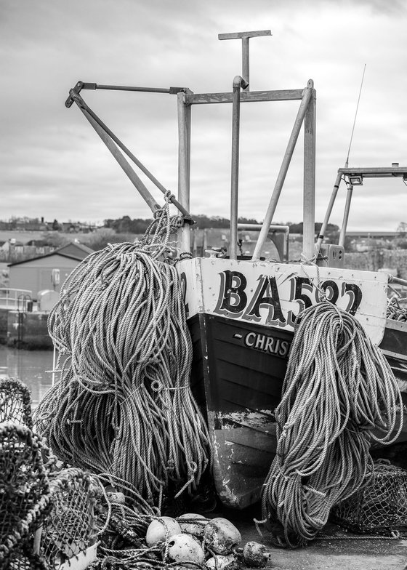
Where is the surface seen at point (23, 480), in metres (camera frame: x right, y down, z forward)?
(-0.79, 0.86, 3.11)

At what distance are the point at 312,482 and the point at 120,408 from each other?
1.44 m

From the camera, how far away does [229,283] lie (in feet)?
16.5

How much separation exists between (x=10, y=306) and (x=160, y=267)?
36.4 meters

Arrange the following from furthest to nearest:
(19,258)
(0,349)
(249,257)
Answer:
(19,258), (0,349), (249,257)

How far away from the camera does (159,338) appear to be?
4910 millimetres

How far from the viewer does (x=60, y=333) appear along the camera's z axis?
5359 millimetres

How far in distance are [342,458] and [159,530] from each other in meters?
1.45

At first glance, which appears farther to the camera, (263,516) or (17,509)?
(263,516)

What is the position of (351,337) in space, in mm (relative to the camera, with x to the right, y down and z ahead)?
(1011, 360, 4840)

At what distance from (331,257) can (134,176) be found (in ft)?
7.09

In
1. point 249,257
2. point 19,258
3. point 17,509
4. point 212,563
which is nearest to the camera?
point 17,509

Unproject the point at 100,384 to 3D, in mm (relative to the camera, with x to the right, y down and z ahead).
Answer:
(-712, 687, 4902)

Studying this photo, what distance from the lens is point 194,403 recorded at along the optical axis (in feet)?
16.8

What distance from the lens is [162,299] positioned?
16.4ft

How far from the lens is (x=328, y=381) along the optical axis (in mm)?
4648

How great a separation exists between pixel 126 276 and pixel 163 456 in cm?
129

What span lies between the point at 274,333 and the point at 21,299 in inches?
1365

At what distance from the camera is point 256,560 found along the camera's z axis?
4250 mm

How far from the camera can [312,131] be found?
5.96 m

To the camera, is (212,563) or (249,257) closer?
(212,563)

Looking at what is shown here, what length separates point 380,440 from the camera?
493 centimetres

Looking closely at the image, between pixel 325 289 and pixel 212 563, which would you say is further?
pixel 325 289
